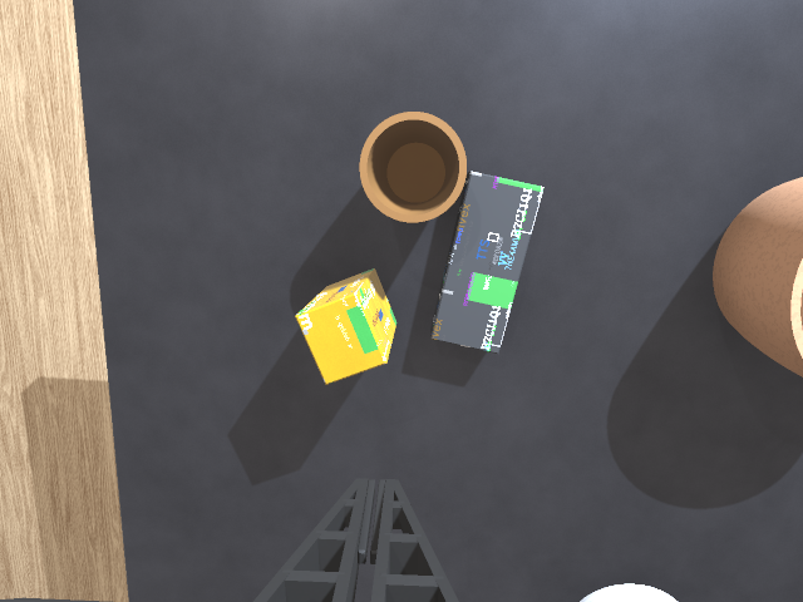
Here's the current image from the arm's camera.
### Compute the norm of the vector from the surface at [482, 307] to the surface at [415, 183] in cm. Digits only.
8.0

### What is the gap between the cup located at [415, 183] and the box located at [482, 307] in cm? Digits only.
0.6

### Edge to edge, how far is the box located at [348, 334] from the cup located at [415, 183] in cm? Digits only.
3.6

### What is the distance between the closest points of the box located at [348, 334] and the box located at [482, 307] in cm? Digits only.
2.1

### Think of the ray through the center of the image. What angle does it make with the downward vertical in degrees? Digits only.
13

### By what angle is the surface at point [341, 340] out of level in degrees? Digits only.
0

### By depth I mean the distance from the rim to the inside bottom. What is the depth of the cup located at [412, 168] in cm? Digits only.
5.7

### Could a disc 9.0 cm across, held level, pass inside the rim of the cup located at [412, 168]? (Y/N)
N.

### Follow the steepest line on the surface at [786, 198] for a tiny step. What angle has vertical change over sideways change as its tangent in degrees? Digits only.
85

